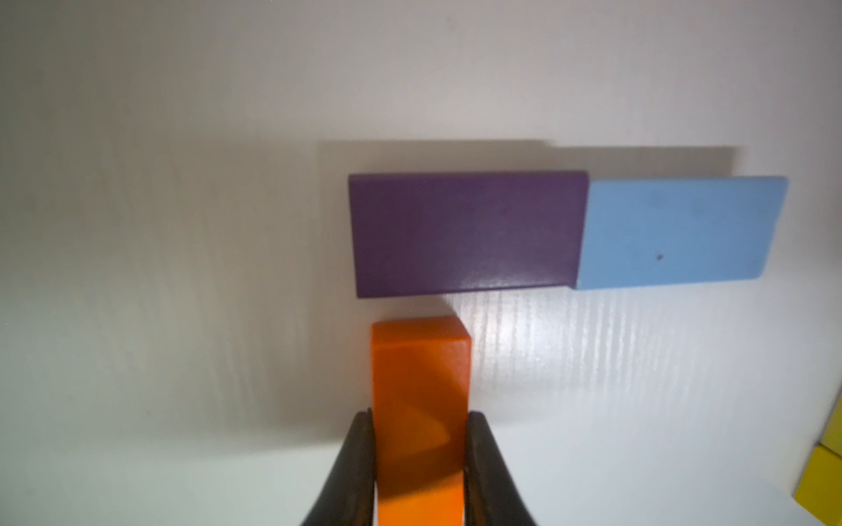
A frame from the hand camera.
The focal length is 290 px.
To line the gripper up with the light blue block near (668, 231), it needs to move 0.07 m right.
Getting the fingertips onto the orange block near (419, 349) requires moving 0.00 m left, 0.03 m up and 0.00 m back.
The Euclidean distance from the gripper fingertips to the purple block near (448, 232) is 0.06 m.
From the lens, the light blue block near (668, 231) is about 0.08 m away.
